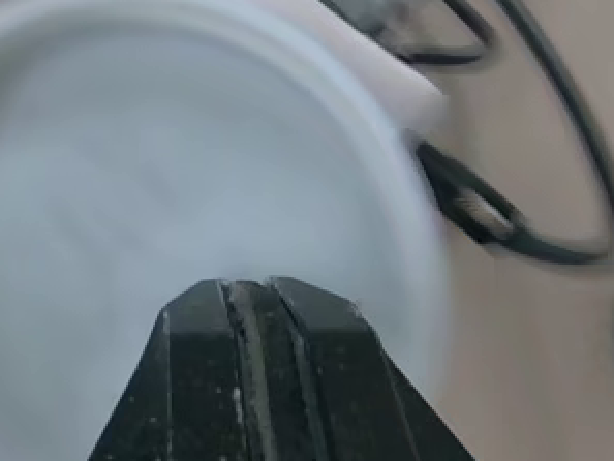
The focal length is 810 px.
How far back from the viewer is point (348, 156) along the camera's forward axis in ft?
0.34

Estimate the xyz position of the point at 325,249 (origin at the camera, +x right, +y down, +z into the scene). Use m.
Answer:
(0.002, 0.002, 0.105)

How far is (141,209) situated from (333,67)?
0.03 metres

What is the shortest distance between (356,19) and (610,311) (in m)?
0.16

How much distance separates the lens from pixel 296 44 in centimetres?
10.0

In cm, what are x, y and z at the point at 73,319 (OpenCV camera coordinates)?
(-3.1, 1.2, 10.5)

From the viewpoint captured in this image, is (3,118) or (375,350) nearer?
(375,350)

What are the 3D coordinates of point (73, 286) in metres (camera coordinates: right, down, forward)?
(-0.031, 0.007, 0.105)

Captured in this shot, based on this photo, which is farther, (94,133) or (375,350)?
(94,133)

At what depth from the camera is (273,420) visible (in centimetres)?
6.6

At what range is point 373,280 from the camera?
0.337 ft

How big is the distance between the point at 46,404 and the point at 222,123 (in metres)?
0.04

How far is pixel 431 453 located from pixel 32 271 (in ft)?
0.20

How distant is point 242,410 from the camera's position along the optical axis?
66 mm

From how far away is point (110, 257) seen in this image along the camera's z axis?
107 mm

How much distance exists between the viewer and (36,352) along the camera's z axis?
0.10 meters

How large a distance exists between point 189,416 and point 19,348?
0.152 feet

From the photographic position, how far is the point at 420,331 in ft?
0.33

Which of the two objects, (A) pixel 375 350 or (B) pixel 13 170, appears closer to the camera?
(A) pixel 375 350

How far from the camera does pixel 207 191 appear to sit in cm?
10.8

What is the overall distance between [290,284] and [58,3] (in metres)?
0.04
